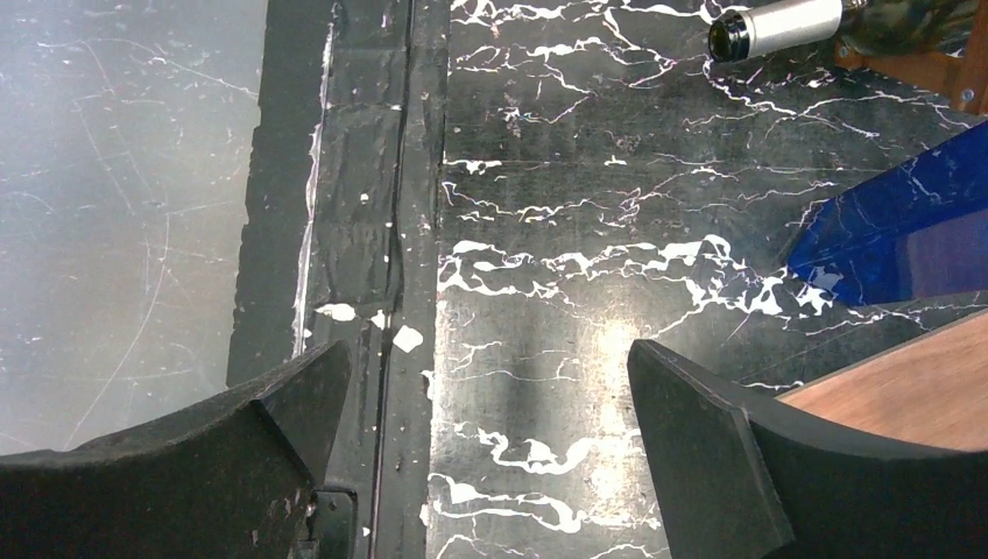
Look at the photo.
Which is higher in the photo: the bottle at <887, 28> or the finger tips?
the bottle at <887, 28>

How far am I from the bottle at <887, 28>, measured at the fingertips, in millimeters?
322 mm

